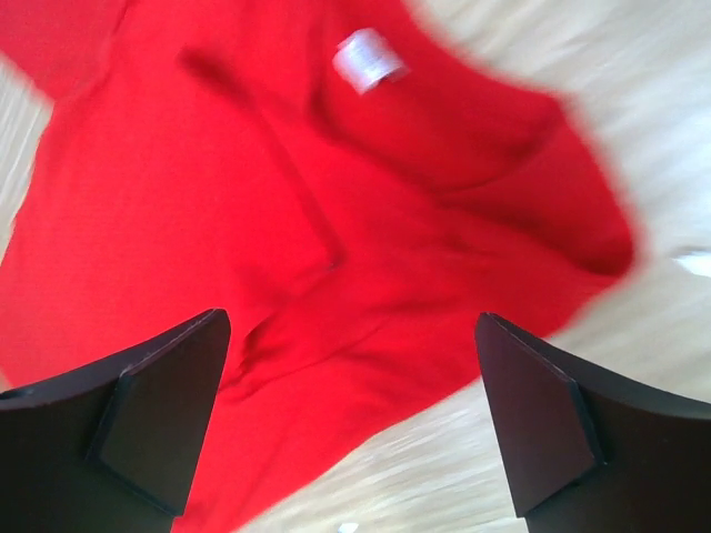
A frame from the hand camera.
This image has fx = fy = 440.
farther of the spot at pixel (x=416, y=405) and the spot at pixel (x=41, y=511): The spot at pixel (x=416, y=405)
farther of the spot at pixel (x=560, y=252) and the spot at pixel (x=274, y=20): The spot at pixel (x=274, y=20)
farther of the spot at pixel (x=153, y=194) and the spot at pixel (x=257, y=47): The spot at pixel (x=153, y=194)
